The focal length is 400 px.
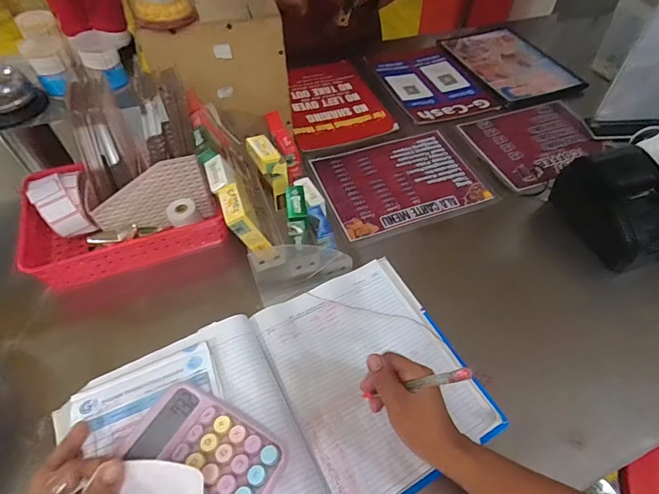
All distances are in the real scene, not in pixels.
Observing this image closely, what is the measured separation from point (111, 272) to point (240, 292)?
0.584 ft

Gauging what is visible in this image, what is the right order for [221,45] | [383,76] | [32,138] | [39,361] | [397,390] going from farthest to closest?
[383,76] → [32,138] → [221,45] → [39,361] → [397,390]

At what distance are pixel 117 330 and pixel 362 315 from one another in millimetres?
344

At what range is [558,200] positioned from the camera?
64.9 centimetres

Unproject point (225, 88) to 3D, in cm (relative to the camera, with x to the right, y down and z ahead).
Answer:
(-16.3, -25.2, 65.9)

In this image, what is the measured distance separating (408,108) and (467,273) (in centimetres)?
41.2

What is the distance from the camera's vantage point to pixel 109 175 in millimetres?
564

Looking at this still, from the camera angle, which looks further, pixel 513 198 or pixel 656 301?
pixel 513 198

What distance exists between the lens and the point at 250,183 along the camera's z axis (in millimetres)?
572

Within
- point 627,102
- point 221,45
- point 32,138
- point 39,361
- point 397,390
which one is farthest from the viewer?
point 627,102

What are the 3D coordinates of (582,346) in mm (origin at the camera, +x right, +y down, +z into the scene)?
(377, 149, 564)

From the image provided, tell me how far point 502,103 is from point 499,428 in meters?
0.716

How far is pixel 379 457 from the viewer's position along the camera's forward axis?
1.414 ft

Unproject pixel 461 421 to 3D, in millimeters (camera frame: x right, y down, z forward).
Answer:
(154, 204, 454)

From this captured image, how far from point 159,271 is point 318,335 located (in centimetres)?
27.9

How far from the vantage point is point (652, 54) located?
0.737m

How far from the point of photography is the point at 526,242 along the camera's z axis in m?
0.630

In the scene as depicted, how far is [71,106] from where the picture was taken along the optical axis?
498 mm

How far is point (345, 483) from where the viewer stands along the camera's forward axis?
0.414m

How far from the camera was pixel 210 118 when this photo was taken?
60.8 centimetres

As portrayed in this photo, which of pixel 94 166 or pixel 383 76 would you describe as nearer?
pixel 94 166

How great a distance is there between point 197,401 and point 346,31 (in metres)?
0.876
